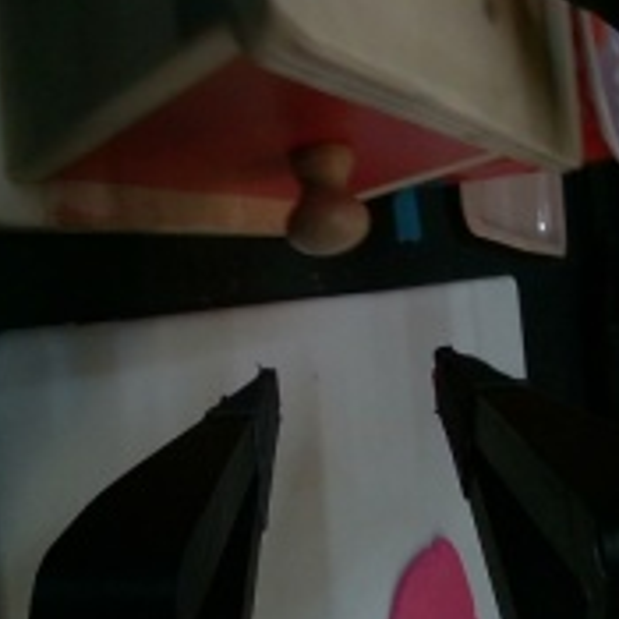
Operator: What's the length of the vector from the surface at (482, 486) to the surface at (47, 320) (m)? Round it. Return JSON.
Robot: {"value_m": 0.11}
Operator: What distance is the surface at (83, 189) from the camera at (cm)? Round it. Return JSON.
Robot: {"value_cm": 15}
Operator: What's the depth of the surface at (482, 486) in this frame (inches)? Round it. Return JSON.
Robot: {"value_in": 5}
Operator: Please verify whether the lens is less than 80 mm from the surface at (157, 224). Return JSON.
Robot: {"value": false}
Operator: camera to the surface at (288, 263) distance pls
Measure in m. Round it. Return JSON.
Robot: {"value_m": 0.21}
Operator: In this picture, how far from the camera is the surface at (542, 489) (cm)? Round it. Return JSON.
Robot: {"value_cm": 9}
